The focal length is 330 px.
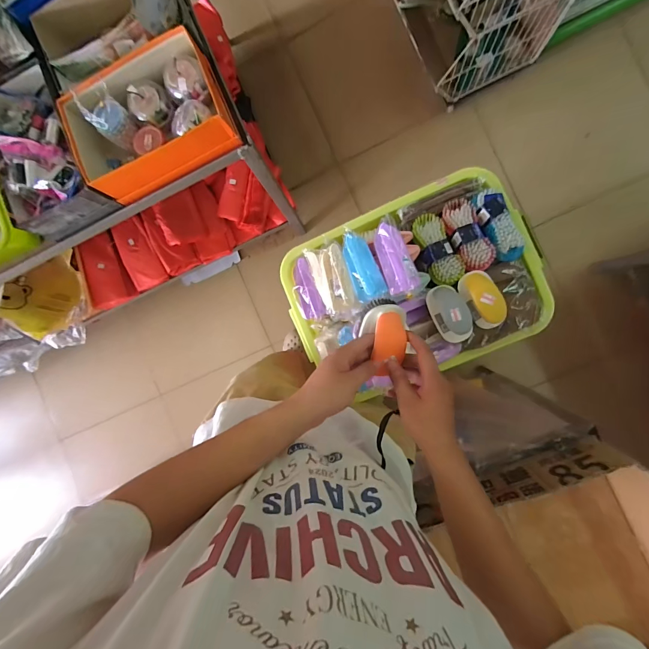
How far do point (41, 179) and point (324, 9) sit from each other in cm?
131.0

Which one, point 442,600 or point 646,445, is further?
point 646,445

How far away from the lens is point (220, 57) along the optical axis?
1.255 metres

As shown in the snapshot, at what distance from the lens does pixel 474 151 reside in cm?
144.7

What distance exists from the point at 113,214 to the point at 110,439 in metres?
1.418

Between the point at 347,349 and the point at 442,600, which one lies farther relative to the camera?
the point at 347,349

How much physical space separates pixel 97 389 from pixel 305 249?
4.961 feet

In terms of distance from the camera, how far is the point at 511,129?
1.341 meters

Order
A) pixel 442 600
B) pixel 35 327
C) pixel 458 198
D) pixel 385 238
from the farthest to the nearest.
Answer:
pixel 35 327, pixel 458 198, pixel 385 238, pixel 442 600

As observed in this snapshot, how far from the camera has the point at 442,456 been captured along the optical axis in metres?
0.406

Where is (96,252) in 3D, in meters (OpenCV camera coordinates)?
(-0.875, -0.278, 1.285)

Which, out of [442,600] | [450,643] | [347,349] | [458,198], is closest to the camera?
[450,643]

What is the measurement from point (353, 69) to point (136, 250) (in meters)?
1.227

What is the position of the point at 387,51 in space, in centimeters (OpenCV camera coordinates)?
(25.9, -112.7, 138.2)

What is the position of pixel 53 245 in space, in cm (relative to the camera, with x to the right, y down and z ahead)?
(-66.0, -19.4, 81.5)

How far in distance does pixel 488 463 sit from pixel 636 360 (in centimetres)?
107.3

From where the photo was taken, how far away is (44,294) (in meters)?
1.283

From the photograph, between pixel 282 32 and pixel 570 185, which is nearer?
pixel 570 185

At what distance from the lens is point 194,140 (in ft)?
2.316

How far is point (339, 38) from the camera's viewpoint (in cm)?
142.1

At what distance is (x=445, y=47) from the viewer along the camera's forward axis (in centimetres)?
130.1

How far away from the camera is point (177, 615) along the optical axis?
206 mm

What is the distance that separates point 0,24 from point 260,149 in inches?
28.47
